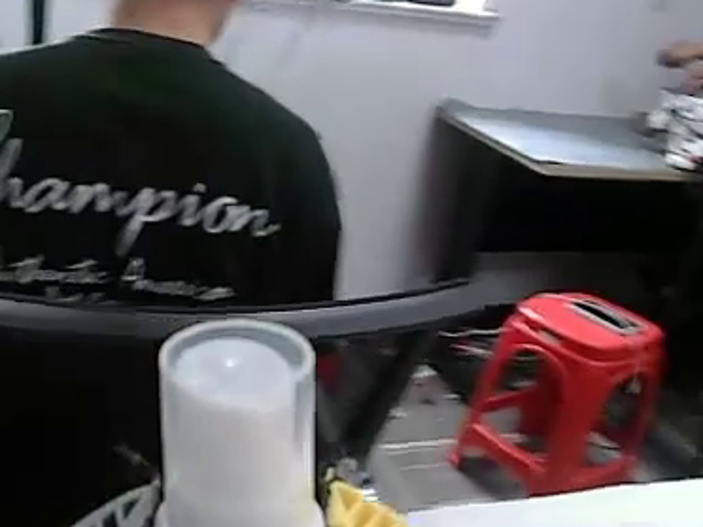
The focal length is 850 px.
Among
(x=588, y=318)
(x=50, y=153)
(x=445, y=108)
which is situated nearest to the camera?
(x=50, y=153)

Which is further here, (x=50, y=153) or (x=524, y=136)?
(x=524, y=136)

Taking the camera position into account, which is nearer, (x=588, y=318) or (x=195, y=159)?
(x=195, y=159)

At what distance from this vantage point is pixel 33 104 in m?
0.72

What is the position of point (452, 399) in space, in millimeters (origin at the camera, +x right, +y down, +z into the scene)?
(249, 337, 2128)

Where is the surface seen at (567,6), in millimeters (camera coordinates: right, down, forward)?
(551, -659, 2339)

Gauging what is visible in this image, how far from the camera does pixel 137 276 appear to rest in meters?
0.74

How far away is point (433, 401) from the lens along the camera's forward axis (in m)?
2.11

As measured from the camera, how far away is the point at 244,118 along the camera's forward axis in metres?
0.78

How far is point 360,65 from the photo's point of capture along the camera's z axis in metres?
2.23

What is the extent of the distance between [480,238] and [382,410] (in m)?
1.62

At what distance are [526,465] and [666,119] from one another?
3.240ft

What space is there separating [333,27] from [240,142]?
4.844 ft

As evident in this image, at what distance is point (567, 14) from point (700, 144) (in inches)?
20.02

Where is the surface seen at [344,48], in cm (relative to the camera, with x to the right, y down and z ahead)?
(-2.0, -53.9, 220.0)

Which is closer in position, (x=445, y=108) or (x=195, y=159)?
(x=195, y=159)

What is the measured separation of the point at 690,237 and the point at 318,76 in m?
1.02

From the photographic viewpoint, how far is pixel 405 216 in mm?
2424

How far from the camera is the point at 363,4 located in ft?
7.14

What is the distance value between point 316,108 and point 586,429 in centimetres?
104.6

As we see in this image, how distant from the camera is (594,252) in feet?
8.00

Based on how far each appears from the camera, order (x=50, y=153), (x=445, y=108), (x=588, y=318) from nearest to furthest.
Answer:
(x=50, y=153)
(x=588, y=318)
(x=445, y=108)

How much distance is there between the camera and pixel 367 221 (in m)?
2.39
